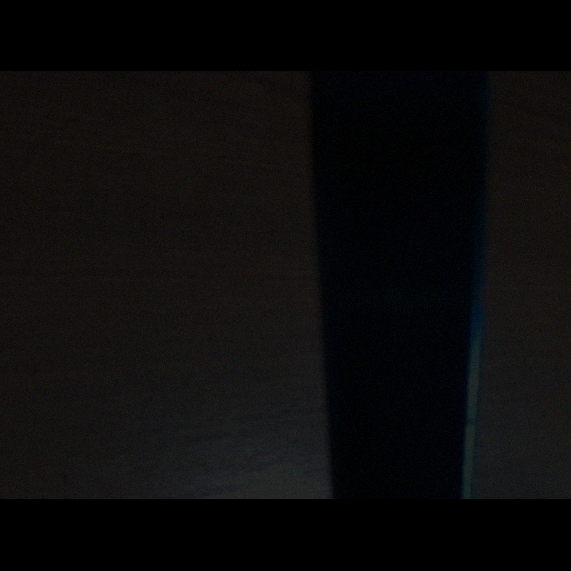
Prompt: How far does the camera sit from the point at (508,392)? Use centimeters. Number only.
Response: 37.9

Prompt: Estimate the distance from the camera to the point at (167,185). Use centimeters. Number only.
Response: 26.3

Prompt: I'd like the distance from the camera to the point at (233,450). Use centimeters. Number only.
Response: 30.1

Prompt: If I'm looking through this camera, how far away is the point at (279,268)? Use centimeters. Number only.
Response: 29.1

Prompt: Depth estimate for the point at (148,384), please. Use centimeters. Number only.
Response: 27.6

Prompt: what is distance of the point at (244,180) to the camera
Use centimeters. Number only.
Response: 27.6

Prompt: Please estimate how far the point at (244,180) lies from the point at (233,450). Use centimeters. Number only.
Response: 11.3

